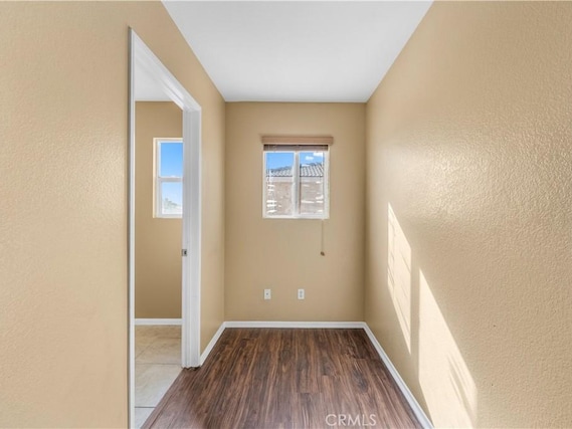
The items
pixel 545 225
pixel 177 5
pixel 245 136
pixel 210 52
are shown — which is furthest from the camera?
pixel 245 136

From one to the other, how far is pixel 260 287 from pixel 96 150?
2403 millimetres

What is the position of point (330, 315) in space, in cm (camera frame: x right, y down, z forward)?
(51, 117, 324)

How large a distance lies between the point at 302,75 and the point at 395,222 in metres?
1.55

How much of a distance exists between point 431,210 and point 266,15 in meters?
1.57

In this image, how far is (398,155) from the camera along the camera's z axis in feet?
7.23

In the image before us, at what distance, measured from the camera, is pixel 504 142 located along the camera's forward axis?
1.05 meters

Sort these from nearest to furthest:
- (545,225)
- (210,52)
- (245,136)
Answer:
(545,225)
(210,52)
(245,136)

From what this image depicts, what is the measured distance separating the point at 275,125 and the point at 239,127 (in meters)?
0.42

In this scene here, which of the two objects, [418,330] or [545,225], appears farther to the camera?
[418,330]

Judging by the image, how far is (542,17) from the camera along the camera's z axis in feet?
2.92

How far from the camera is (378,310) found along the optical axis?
2.70m

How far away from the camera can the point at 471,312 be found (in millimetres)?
1243

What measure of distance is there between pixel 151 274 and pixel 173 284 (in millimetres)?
289

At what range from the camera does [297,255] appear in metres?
3.26

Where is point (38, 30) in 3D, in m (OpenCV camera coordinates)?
(-0.77, -0.58, 0.92)

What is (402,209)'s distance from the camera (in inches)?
83.2

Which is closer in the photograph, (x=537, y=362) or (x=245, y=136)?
(x=537, y=362)

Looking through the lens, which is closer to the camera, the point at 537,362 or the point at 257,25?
the point at 537,362

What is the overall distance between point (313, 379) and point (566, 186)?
2.07 meters

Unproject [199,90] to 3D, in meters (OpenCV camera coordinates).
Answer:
(-0.72, -1.04, 2.41)

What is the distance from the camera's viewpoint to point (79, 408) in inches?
43.4

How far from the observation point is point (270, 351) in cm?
269
